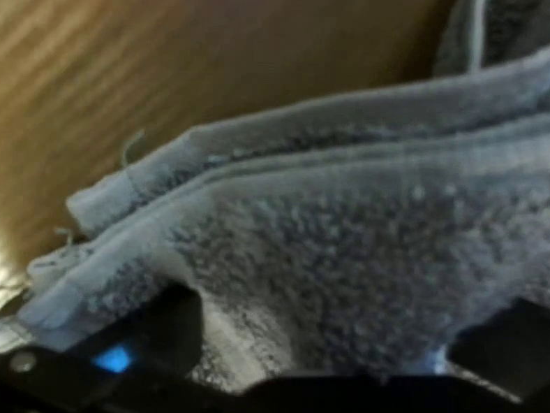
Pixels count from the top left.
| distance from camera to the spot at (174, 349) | 9.2 centimeters |
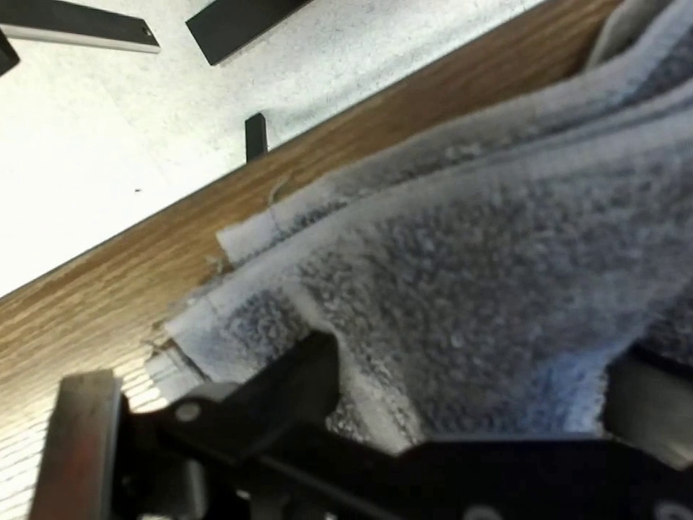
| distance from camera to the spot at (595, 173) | 10.7 centimeters |
